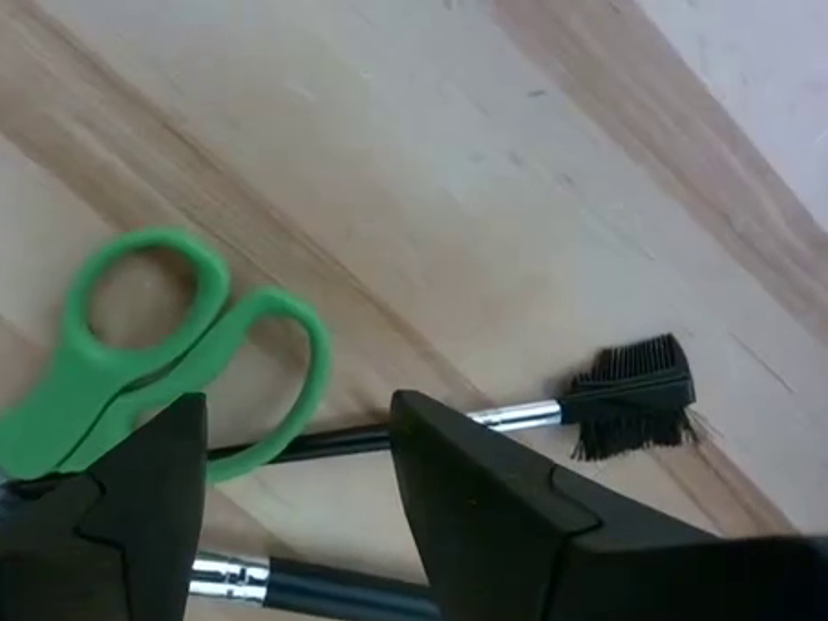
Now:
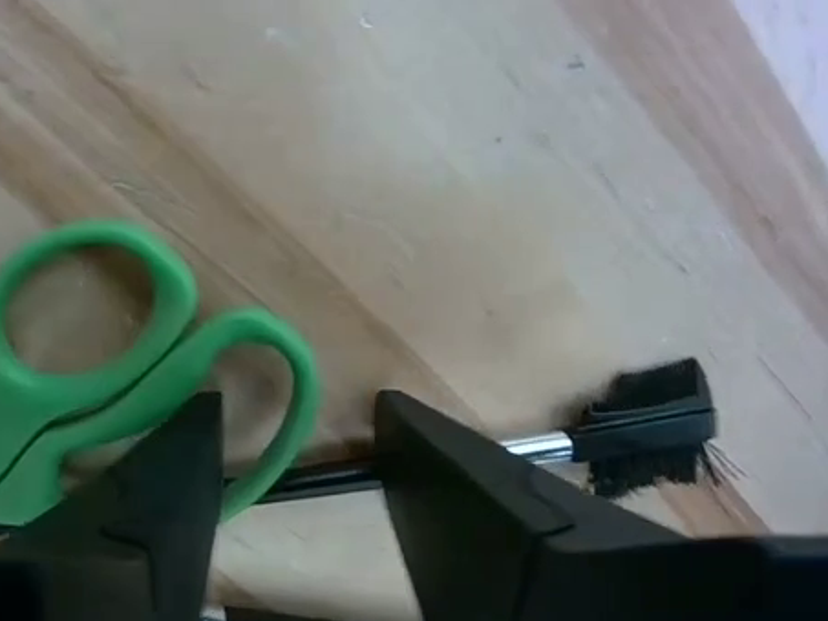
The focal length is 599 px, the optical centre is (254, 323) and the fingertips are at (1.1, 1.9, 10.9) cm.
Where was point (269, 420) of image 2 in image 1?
[291, 388]
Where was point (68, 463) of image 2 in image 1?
[137, 420]
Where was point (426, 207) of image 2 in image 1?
[424, 215]
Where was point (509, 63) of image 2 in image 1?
[480, 97]
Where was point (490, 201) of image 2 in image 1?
[477, 209]
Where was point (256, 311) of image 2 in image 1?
[282, 295]
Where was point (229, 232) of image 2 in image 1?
[262, 237]
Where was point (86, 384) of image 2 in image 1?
[147, 357]
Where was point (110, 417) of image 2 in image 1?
[166, 382]
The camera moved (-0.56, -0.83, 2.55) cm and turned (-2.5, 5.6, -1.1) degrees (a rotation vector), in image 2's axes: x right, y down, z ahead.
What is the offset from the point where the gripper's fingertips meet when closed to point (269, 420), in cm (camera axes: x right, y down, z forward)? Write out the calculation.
Same point in image 1: (291, 388)
Lens distortion: small
Corrected for the turn = (291, 388) rotated by (2.5, -5.6, 1.1) degrees = (231, 362)
Shift in y = 362 - 420 = -58 px
Pixels from centre = 362 - 323 = 39 px
Depth = (focal length * move down - pixels from centre * move ahead) / shift = (599 * (-0.83) - 39 * 2.55) / (-58) = (-497.17 - 99.45) / (-58) = -596.62 / (-58) = 10.3 cm
Right of the camera = (x - centre x) * depth / focal length = (269 - 254) * 10.3 / 599 = 0.3 cm
Down from the camera = (y - centre y) * depth / focal length = (420 - 323) * 10.3 / 599 = 1.7 cm
Offset = (right, down, depth) - fingertips = (0.3, 1.7, 10.3) - (1.1, 1.9, 10.9) = (-0.8, -0.2, -0.6) cm
Would closing now pinch that exact spot? yes
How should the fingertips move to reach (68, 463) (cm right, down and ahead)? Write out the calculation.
Same point in image 1: (137, 420)
Lens distortion: small
Corrected for the turn = (137, 420) rotated by (2.5, -5.6, 1.1) degrees = (74, 392)
Shift in y = 392 - 463 = -71 px
Pixels from centre = 392 - 323 = 69 px
Depth = (focal length * move down - pixels from centre * move ahead) / shift = (599 * (-0.83) - 69 * 2.55) / (-71) = (-497.17 - 175.95) / (-71) = -673.12 / (-71) = 9.5 cm
Right of the camera = (x - centre x) * depth / focal length = (68 - 254) * 9.5 / 599 = -2.9 cm
Down from the camera = (y - centre y) * depth / focal length = (463 - 323) * 9.5 / 599 = 2.2 cm
Offset = (right, down, depth) - fingertips = (-2.9, 2.2, 9.5) - (1.1, 1.9, 10.9) = (-4.0, 0.3, -1.4) cm
Would closing now pinch that exact spot? maybe
